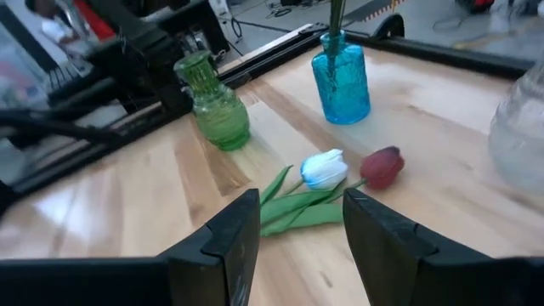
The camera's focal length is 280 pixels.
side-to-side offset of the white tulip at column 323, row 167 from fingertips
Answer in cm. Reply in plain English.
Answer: Lining my fingers up with the white tulip at column 323, row 167 takes a sideways move of 3.5cm right.
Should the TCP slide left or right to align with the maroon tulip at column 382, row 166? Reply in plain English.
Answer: Aligning the TCP with the maroon tulip at column 382, row 166 requires a shift to the right.
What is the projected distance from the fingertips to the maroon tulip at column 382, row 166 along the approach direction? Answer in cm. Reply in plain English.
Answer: Looking down the gripper's axis, the fingertips are behind the maroon tulip at column 382, row 166 by 13.9cm.
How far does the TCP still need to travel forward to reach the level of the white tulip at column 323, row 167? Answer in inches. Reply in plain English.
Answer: Only counting the approach direction, the white tulip at column 323, row 167 is forward of the fingertip plane by 5.9in.
